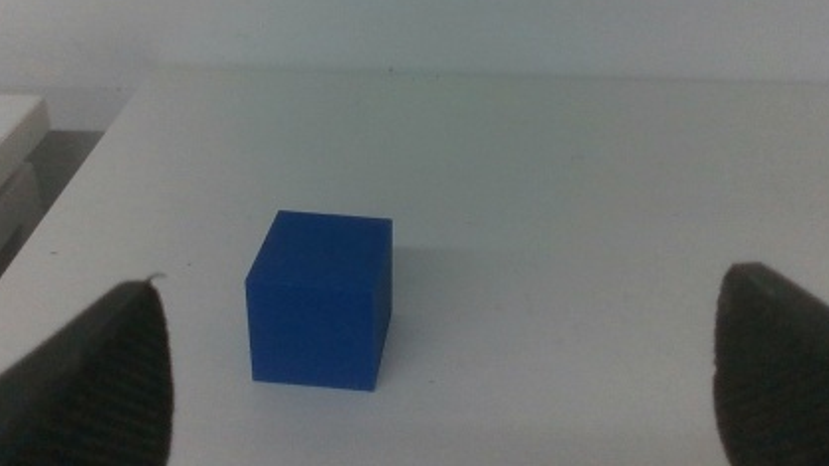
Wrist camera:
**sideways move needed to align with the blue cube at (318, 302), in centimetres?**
4.0cm to the left

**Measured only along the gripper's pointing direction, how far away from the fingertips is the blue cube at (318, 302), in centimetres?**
19.2cm

